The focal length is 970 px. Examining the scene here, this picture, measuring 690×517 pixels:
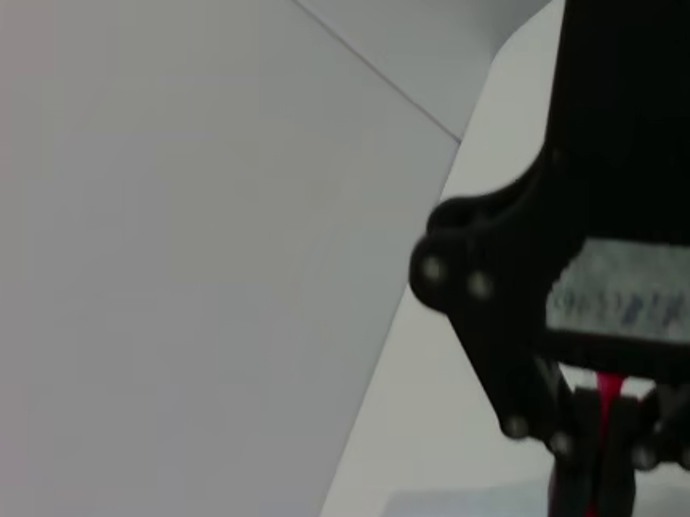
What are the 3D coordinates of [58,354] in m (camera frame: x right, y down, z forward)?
(-0.146, 0.049, 0.501)

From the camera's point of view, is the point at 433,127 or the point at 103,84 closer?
the point at 103,84

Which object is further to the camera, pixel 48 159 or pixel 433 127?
pixel 433 127

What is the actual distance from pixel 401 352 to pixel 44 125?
240 millimetres

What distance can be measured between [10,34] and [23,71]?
0.071 ft

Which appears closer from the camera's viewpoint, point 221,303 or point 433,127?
point 221,303

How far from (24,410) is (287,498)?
155 millimetres

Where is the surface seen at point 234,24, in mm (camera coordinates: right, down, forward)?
(-71, -150, 626)

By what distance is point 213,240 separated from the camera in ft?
1.872

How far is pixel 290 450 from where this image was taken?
1.844ft

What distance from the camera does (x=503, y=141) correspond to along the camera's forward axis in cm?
65.0

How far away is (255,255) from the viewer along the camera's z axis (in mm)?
584

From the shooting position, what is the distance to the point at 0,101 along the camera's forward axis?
521 mm

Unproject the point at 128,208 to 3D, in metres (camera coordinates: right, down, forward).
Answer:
(-0.120, -0.028, 0.545)

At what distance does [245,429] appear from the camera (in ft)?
1.799

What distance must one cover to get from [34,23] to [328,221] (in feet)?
0.686

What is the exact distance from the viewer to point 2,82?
20.66 inches

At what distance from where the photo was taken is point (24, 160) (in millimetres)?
519

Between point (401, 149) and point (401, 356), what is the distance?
0.168m

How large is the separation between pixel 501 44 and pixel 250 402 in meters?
0.371

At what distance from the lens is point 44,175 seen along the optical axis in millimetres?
523
